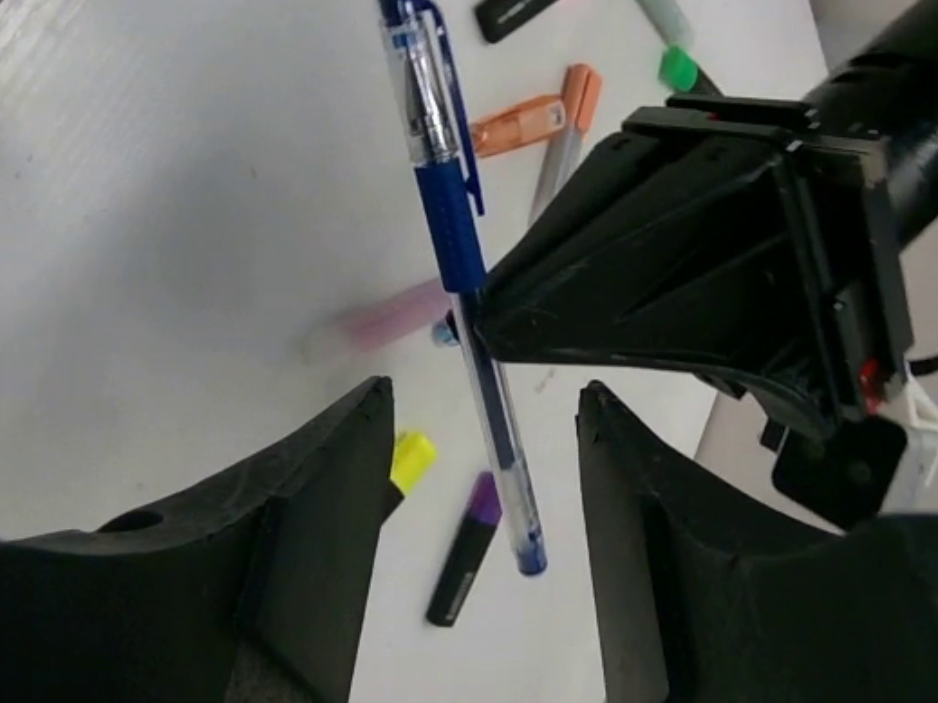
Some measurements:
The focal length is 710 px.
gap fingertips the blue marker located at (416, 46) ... 7.3 centimeters
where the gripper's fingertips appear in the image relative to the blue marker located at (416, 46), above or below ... below
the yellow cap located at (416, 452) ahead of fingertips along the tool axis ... 11.8 centimeters
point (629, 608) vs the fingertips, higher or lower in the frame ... lower
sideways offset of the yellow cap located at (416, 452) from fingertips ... left: 5.0 centimeters
